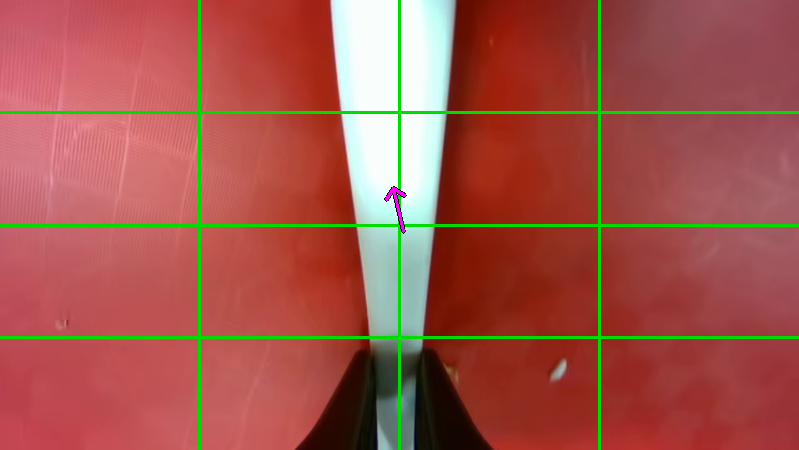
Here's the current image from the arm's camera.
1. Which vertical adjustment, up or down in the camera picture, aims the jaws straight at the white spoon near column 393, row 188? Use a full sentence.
In image space, the end effector points at the white spoon near column 393, row 188 after moving up.
